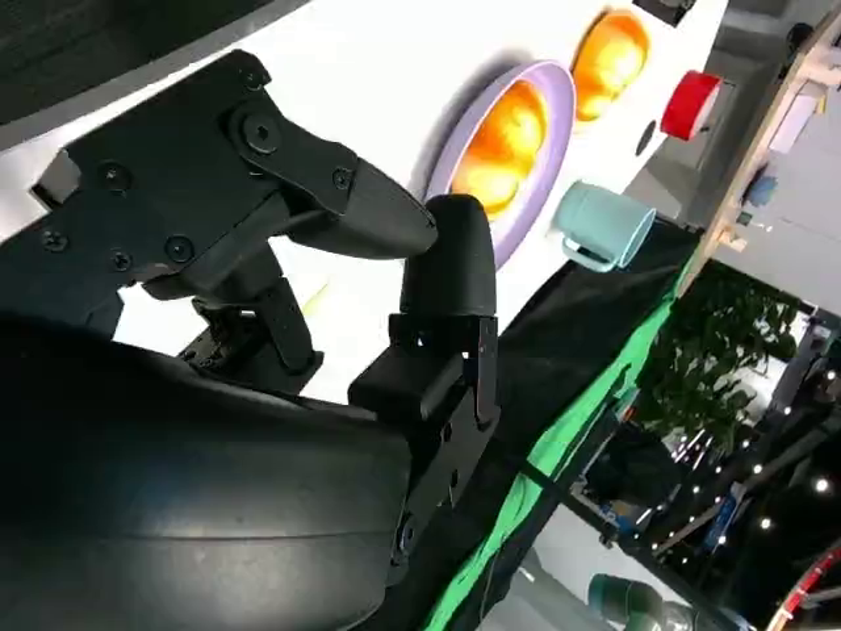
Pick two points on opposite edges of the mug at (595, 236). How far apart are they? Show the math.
Real size ≈ 9.1 cm
Opposite edges: (582, 265), (615, 194)
Size in the image = √((615 − 582)² + (265 − 194)²) = 78 px
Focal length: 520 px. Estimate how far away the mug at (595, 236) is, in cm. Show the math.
Depth = focal length × real size / size in the image = 520 × 9.1 / 78 = 60.7 cm
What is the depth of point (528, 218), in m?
0.490
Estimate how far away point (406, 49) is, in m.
0.274
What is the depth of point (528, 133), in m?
0.346
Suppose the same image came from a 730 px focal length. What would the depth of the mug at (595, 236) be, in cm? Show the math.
Depth = focal length × real size / size in the image = 730 × 9.1 / 78 = 85.2 cm
